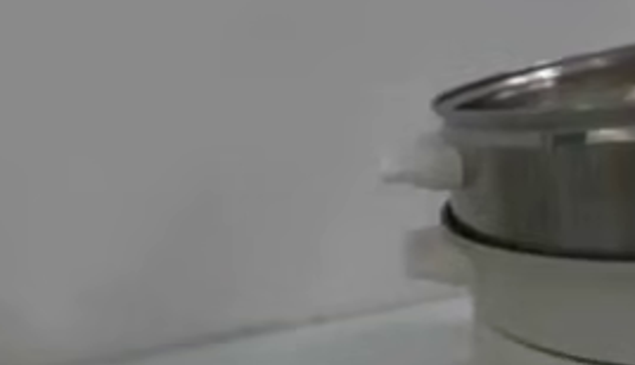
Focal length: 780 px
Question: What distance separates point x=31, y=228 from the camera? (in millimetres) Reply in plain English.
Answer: The picture puts point x=31, y=228 at a depth of 735 mm.

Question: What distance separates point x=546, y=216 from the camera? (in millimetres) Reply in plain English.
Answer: The picture puts point x=546, y=216 at a depth of 401 mm.

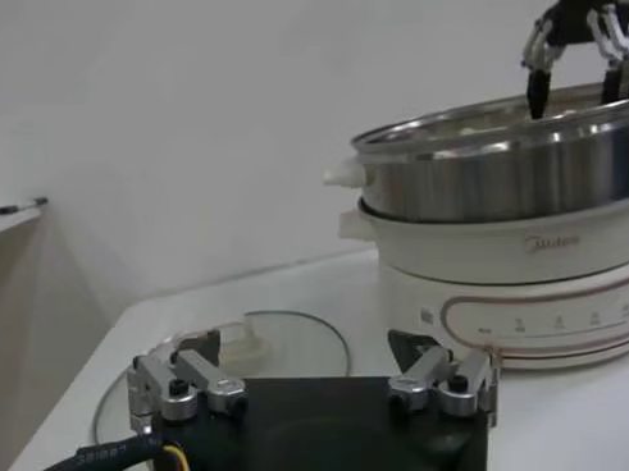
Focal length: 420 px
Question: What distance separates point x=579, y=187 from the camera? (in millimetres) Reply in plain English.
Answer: The picture puts point x=579, y=187 at a depth of 322 mm.

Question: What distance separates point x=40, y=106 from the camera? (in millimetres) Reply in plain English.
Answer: The picture puts point x=40, y=106 at a depth of 656 mm.

